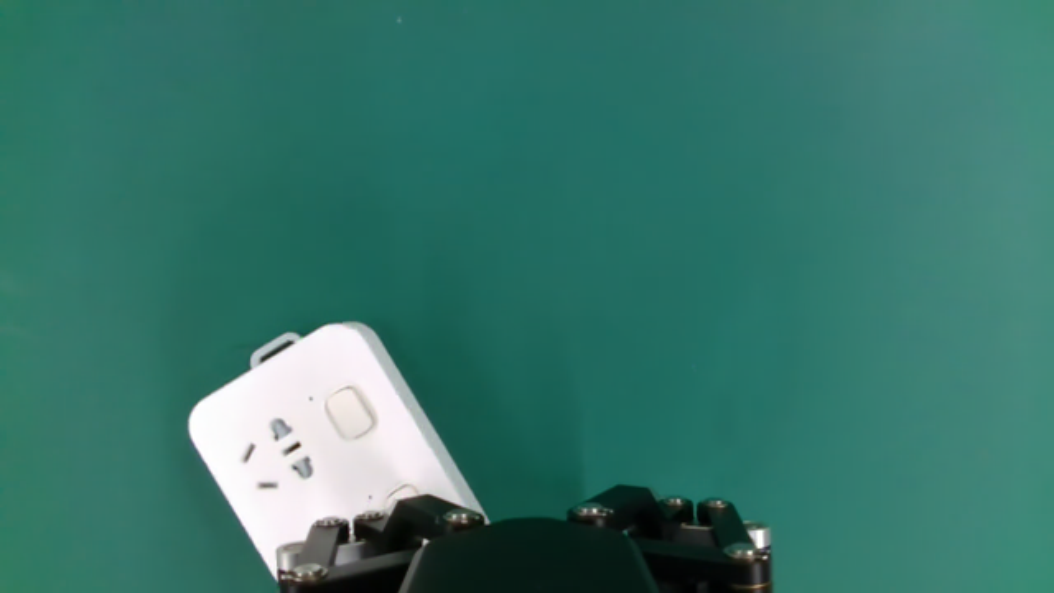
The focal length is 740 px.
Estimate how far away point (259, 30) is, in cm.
30.6
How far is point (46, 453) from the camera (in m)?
0.30
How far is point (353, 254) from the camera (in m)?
0.30
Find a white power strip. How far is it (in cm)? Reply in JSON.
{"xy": [313, 434], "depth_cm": 27.5}
